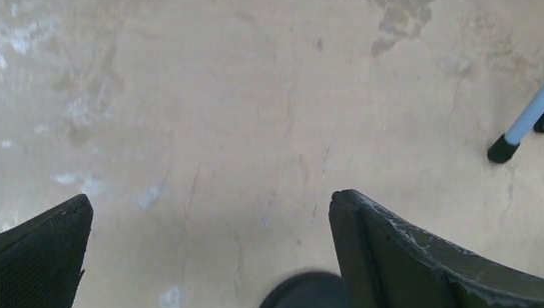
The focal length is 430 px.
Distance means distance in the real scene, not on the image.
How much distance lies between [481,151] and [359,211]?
34.2 cm

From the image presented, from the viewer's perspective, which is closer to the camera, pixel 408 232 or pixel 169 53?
pixel 408 232

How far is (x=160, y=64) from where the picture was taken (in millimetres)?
308

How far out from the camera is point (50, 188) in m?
0.267

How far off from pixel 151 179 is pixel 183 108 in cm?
5.7

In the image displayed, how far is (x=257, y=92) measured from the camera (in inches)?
13.25

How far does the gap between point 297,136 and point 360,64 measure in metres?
0.094

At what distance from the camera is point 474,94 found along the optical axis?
43.2cm

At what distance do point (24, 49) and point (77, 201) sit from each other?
0.197 meters

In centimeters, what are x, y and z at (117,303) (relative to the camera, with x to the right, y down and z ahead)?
(-10.0, 9.6, 27.5)

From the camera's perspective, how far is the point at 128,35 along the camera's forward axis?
0.301 metres

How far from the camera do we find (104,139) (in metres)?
0.285

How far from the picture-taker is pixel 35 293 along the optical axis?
10.2 cm

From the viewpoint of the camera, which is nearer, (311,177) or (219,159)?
(219,159)

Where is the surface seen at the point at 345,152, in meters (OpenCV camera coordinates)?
(0.060, -0.002, 0.362)

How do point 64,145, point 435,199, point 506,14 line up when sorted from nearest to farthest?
1. point 64,145
2. point 435,199
3. point 506,14

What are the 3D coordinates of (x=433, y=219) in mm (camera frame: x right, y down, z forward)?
(139, 56, 388)

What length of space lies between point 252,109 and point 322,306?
0.154m

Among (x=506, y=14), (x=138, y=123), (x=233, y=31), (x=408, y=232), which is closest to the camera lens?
(x=408, y=232)

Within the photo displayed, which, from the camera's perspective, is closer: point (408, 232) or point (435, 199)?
point (408, 232)

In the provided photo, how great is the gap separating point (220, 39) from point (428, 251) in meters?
0.270

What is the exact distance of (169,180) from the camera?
11.79 inches

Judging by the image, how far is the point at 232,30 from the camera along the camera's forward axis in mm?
336
